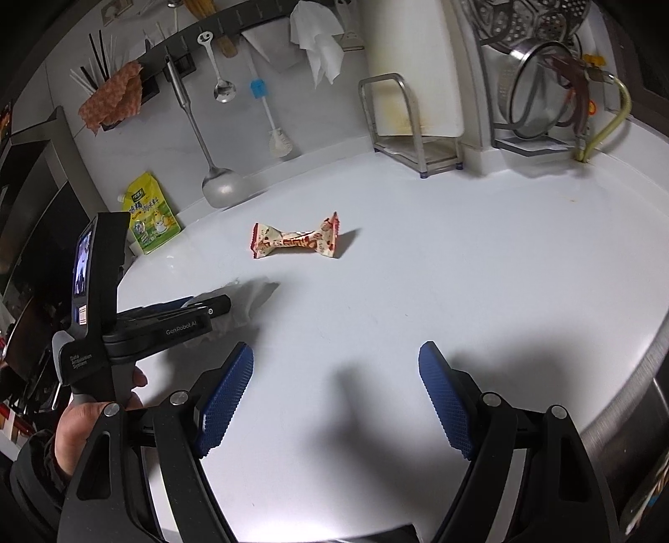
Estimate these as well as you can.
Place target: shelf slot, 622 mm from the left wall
[request] Find the depth of pixel column 433, row 130.
[reply] It's 278 mm away.
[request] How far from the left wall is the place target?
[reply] The place target is 622 mm from the left wall.
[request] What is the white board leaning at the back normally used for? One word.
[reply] Cutting
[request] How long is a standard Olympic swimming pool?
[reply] 50 metres
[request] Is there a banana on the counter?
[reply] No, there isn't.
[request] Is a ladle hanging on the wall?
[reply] Yes, a metal ladle is hanging from the rail.
